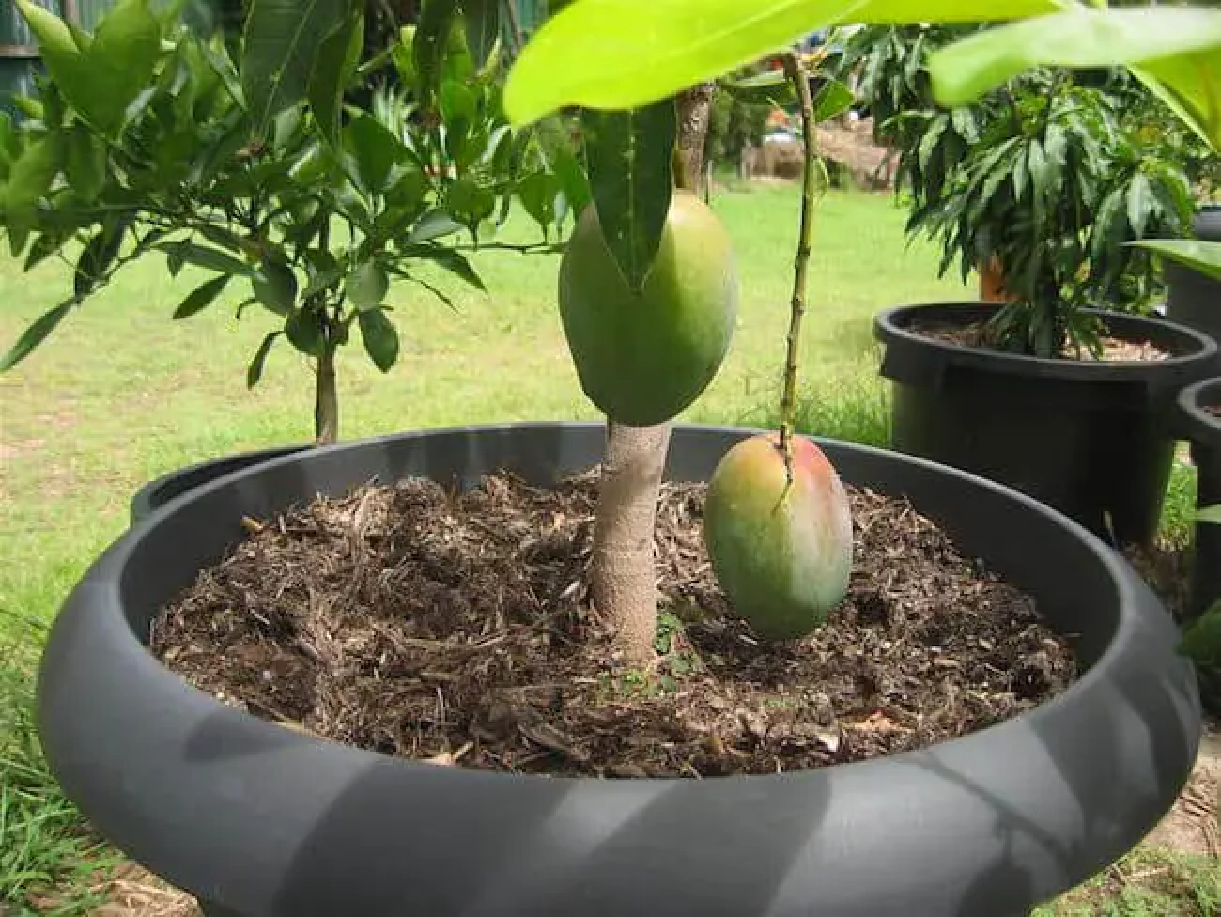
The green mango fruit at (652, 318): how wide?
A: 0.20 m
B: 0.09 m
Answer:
B
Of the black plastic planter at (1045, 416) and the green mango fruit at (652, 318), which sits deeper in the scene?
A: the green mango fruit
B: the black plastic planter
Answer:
B
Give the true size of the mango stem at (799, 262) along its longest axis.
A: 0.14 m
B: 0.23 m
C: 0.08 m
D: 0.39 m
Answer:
B
